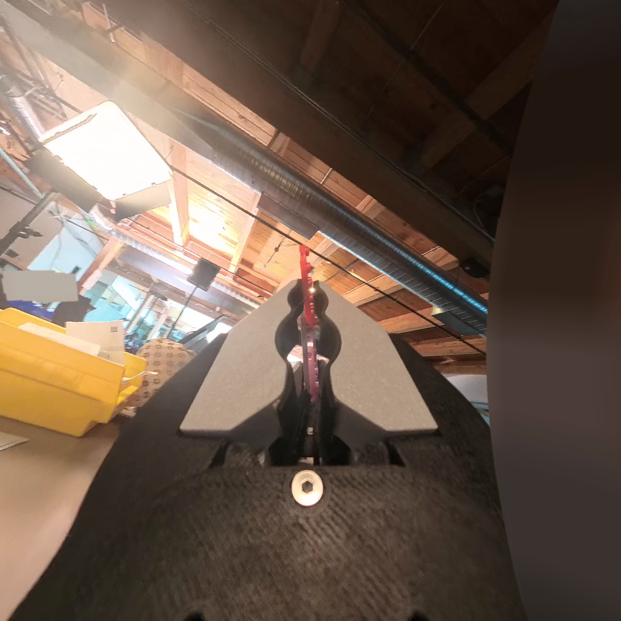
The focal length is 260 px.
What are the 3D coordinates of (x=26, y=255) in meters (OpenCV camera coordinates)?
(-5.431, -1.061, 4.985)

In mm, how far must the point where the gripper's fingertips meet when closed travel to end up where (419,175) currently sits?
2904

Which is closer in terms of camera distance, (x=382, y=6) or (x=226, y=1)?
(x=382, y=6)

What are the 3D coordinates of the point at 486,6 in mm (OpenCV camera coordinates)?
(1115, -1923, 1647)

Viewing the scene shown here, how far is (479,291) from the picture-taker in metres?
3.882

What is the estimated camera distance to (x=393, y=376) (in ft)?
0.259

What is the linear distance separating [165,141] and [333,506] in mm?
4151

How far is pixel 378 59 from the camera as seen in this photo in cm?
205.6

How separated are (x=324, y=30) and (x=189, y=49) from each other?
3.428 feet

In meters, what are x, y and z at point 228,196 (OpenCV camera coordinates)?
(-1.336, -1.857, 4.244)

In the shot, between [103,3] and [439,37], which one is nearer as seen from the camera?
[439,37]

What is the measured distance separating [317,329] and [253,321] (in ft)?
0.135

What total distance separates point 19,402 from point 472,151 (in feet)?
10.422

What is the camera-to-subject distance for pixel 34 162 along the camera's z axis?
706 mm

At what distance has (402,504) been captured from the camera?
1.89 inches

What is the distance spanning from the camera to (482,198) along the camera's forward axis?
8.937 feet

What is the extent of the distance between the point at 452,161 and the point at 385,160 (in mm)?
686

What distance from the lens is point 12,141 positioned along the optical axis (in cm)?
395.1

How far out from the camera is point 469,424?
6.6cm

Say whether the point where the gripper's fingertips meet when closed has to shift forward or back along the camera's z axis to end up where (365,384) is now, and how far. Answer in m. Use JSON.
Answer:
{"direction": "back", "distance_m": 0.076}

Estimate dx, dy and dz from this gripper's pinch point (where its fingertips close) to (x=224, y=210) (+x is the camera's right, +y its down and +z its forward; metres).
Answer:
(-1.509, -1.743, 4.425)

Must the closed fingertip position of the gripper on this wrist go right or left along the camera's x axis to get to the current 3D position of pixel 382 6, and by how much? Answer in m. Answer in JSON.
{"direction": "right", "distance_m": 0.493}

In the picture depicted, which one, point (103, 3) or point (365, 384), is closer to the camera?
point (365, 384)

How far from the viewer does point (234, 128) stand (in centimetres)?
228.9

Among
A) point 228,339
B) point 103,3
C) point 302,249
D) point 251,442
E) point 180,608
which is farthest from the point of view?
point 103,3

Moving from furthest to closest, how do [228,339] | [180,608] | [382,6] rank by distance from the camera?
[382,6] → [228,339] → [180,608]

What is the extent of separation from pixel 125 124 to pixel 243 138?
1970 millimetres
